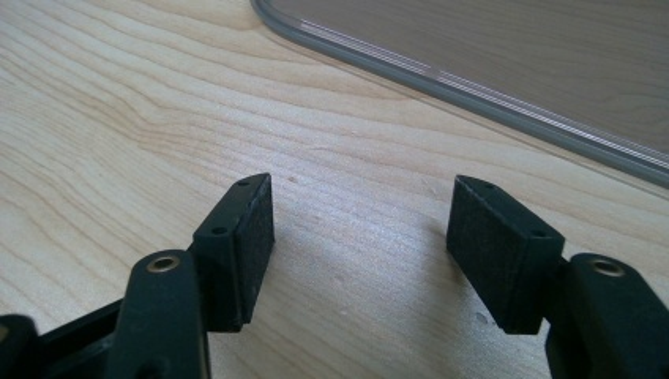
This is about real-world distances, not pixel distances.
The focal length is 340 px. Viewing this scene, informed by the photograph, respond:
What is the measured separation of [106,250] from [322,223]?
0.221 ft

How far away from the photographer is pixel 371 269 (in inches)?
4.04

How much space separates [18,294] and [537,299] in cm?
13.6

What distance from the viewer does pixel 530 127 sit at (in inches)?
5.05

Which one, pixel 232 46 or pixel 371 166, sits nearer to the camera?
pixel 371 166

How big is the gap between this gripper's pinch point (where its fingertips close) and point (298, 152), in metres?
0.03

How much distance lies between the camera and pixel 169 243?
10.6cm

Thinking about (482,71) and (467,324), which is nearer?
(467,324)

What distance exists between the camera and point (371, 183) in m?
0.12

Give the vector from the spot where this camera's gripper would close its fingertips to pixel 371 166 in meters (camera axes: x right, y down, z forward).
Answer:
(0.004, -0.014, 0.008)

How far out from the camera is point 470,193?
0.08m

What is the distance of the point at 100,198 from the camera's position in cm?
11.4

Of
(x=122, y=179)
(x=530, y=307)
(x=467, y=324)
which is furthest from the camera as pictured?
(x=122, y=179)

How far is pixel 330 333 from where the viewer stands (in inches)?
3.69

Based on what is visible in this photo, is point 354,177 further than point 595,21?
No

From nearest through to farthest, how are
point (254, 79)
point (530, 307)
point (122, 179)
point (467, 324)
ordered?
point (530, 307) < point (467, 324) < point (122, 179) < point (254, 79)

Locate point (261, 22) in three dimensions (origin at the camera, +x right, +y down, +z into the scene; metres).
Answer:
(-0.034, -0.078, 0.159)

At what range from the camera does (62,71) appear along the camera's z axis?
14.3 centimetres

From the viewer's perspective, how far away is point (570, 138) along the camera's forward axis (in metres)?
0.13

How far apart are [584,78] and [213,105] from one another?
5.97 inches

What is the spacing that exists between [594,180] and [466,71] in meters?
0.06

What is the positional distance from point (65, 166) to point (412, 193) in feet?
0.40

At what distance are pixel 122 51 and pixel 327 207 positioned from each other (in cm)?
11.9

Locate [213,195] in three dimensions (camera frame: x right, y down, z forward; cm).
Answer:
(-4.0, 0.2, 11.5)

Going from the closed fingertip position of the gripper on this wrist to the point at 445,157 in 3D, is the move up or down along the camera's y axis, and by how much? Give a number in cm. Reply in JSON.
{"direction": "up", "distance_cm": 1.8}

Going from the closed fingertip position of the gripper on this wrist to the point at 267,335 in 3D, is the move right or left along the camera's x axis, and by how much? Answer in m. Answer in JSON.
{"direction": "left", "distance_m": 0.027}

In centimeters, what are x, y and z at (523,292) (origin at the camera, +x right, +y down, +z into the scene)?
(3.7, 2.0, 6.7)
